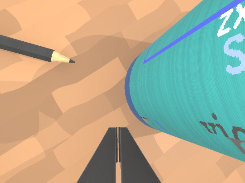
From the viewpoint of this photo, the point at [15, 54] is 13 cm away.
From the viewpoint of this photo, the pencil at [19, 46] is 12 cm away.
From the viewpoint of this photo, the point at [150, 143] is 14 cm away.
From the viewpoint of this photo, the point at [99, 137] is 13 cm away.
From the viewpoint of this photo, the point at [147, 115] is 11 cm away.
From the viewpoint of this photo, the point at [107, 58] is 14 cm away.
